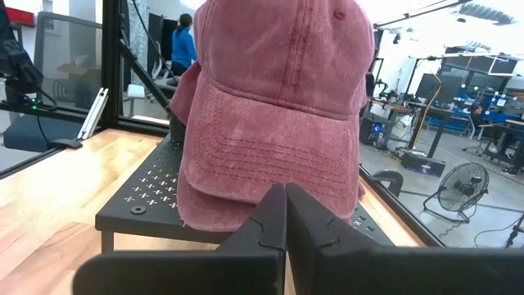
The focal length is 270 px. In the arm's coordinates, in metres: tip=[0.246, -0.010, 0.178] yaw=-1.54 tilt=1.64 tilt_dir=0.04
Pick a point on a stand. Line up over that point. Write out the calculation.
Stand: at (146, 204)
Going straight down, the gripper lands: below the image
Offset right in the image ~ -0.081 m
Offset up in the image ~ 0.072 m
Image right, in the arm's axes = (cos(yaw), sin(yaw)) = (cos(-1.54), sin(-1.54)) = (0.031, -1.000)
Image up, in the arm's axes = (-sin(yaw), cos(yaw)) = (1.000, 0.031)
Move = offset right * image right + offset up * image up = -0.081 * (0.031, -1.000) + 0.072 * (1.000, 0.031) = (0.069, 0.083) m
Target = tip + move = (0.246, -0.010) + (0.069, 0.083) = (0.315, 0.073) m
Distance to move = sqrt(0.069**2 + 0.083**2) = 0.108 m
Lined up already (within 0.02 m)? 0.108 >= 0.02, so no
